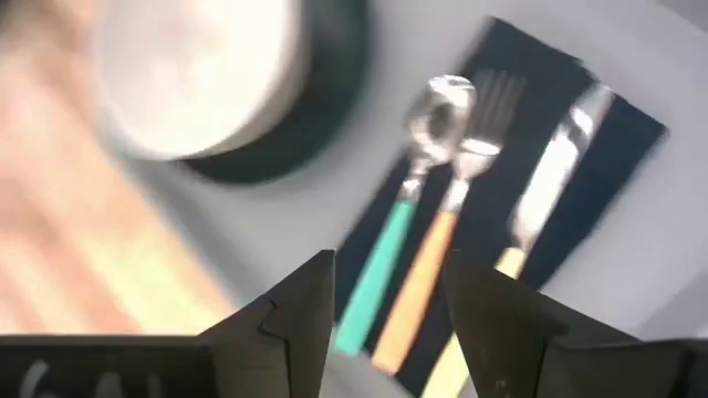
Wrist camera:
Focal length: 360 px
Q1. From the fingertips, how far forward (along the gripper axis) is the dark blue napkin at [625, 149]? I need it in mm. Format: JSON
A1. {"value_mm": 102}

Q2. Please report the distance between the lens and the yellow knife at [531, 221]. I need it in mm. Format: JSON
A2. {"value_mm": 210}

Q3. Sideways, where's the yellow knife at [531, 221] compared to the fingertips? I need it in mm. Format: JSON Count right as positive.
A3. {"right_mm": 93}

Q4. Left or right: which way must the jaws travel to line up with the teal spoon at [404, 205]? Format: JSON
A4. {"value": "right"}

Q5. How far are you from the orange fork at [449, 221]? Measure from the fingertips. I need it in mm. Format: JSON
A5. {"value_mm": 125}

Q6. What planar nudge makes the fingers point straight at the dark blue napkin at [625, 149]? I need it in mm. Format: JSON Positive means right and down.
A6. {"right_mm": 140, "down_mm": -13}

